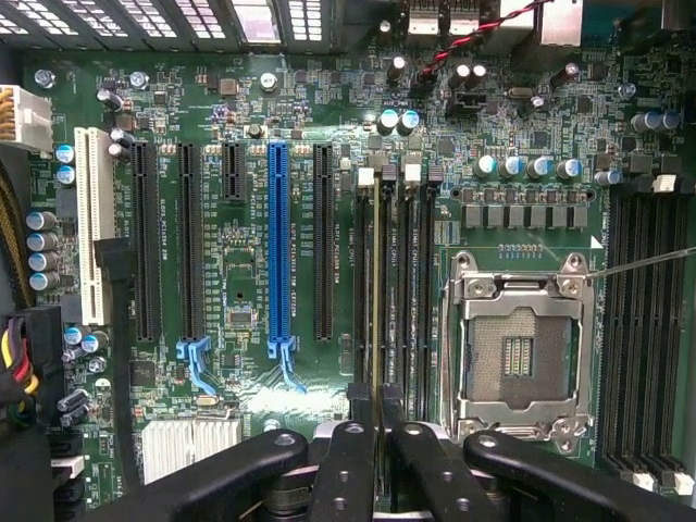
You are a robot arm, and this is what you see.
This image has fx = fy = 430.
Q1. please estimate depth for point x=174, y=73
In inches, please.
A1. 7.7

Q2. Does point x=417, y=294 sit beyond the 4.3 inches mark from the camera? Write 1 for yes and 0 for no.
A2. 1

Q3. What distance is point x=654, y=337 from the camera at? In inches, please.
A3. 8.4

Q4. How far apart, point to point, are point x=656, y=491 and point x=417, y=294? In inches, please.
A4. 6.3

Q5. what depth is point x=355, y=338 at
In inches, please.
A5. 8.2

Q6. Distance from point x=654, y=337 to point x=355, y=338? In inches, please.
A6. 5.9

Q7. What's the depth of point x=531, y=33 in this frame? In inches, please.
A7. 7.0

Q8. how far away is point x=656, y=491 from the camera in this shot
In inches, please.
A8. 8.5

